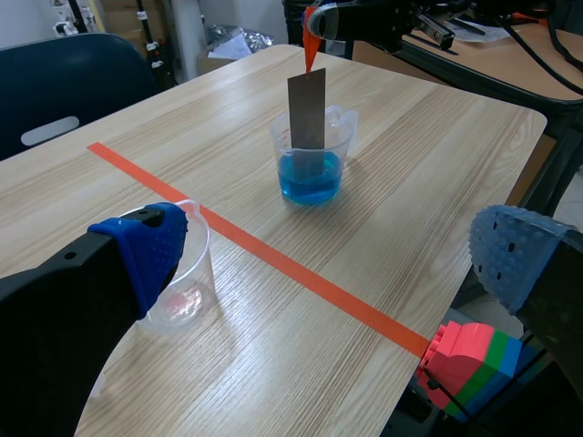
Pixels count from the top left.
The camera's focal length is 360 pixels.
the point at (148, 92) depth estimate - 771mm.
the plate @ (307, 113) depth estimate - 389mm.
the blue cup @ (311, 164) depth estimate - 393mm.
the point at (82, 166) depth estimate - 500mm.
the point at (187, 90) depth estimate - 677mm.
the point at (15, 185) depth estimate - 470mm.
